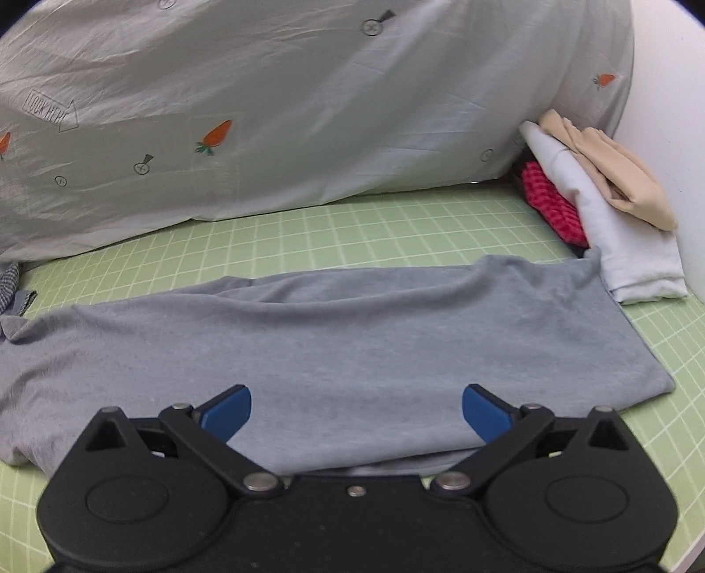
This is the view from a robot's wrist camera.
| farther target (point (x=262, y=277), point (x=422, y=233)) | point (x=422, y=233) |
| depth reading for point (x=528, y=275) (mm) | 353 |
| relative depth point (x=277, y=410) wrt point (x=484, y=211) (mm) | -262 |
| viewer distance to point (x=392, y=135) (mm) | 453 |
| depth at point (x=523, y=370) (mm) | 275 |
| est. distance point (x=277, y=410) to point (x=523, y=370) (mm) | 222 |
